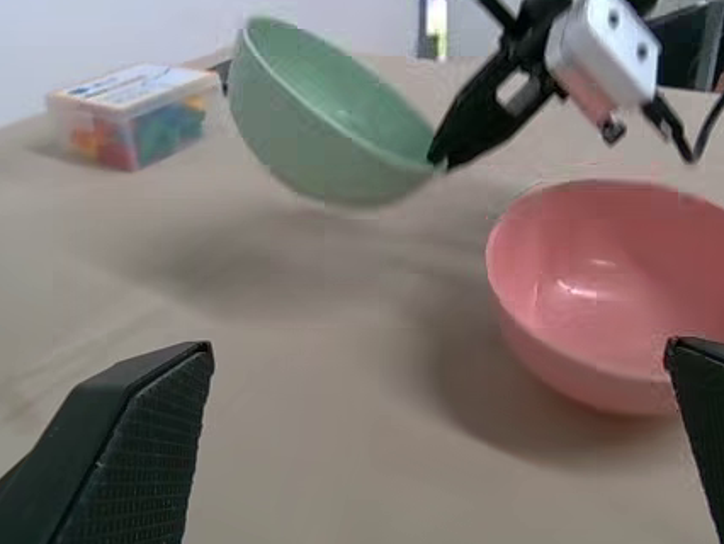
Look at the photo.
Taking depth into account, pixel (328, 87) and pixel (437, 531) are 29.1 centimeters apart.
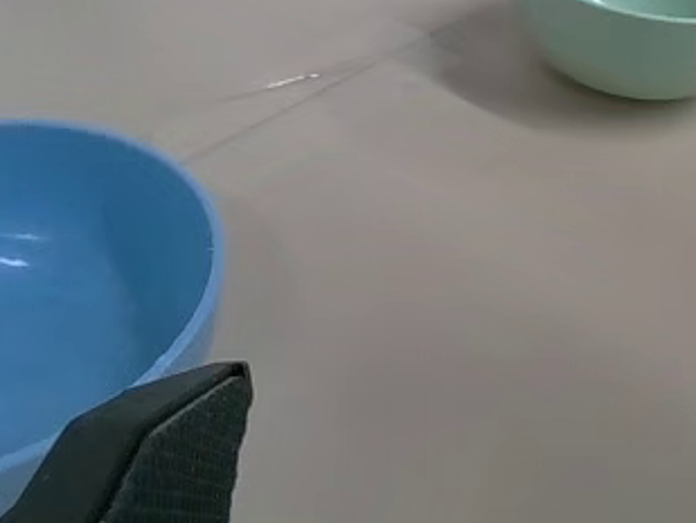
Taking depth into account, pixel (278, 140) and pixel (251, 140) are 1.1 centimeters apart.
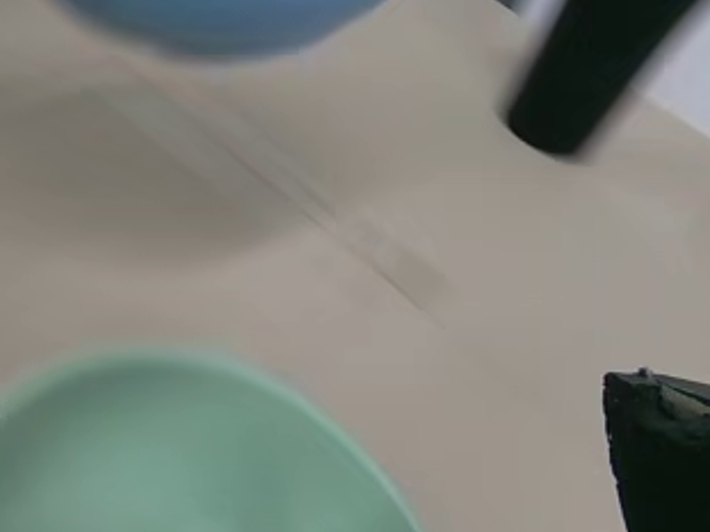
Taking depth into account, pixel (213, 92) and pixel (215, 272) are 14.3 centimeters apart.
